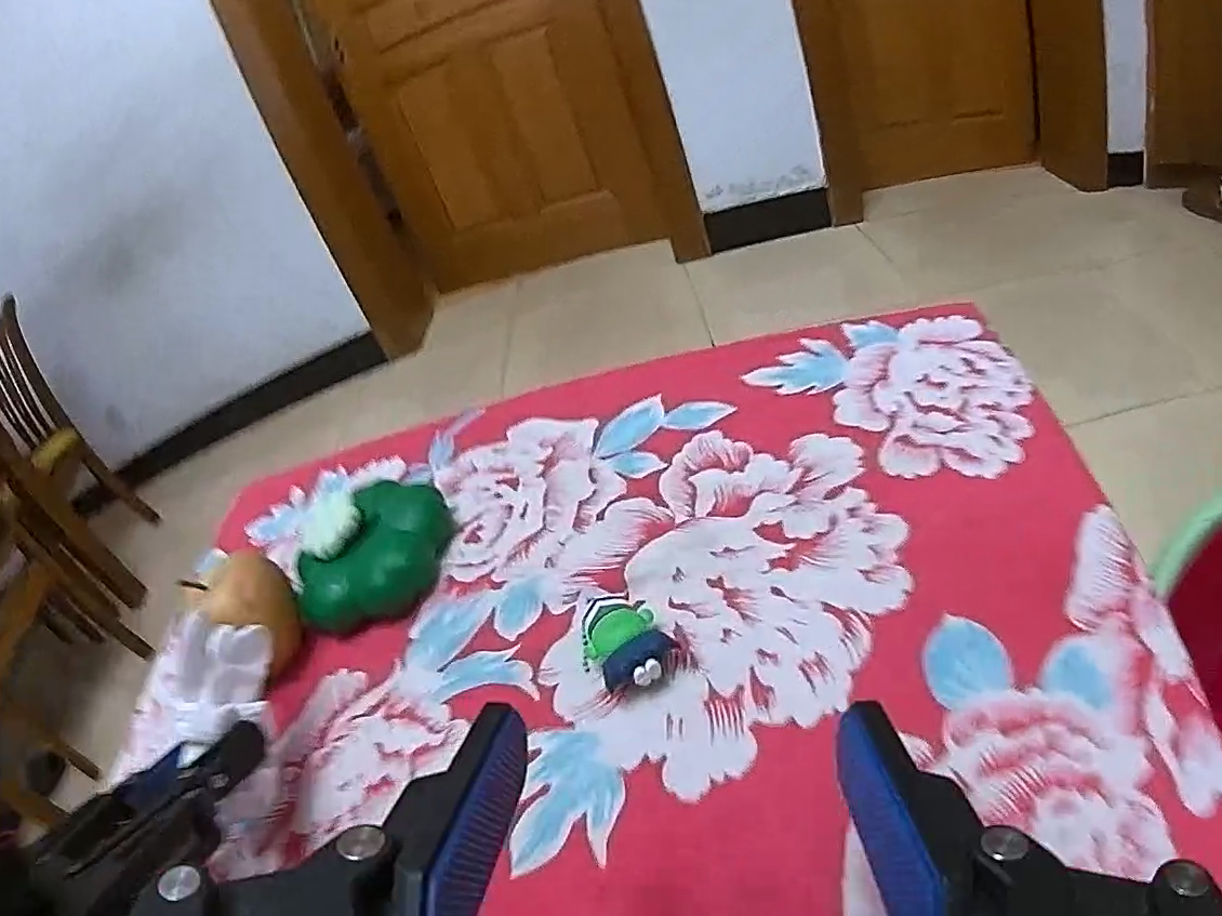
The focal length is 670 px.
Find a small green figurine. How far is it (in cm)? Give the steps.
Pixel: (624, 641)
Endpoints: (590, 668), (653, 618)
Size in the image = √((653 − 590)² + (668 − 618)²) = 80 px
True size ≈ 3.0 cm
Distance from the camera = focal length × true size / size in the image = 670 × 3.0 / 80 = 25.1 cm
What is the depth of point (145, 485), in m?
1.887
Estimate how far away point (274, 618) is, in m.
0.280
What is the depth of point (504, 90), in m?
1.491
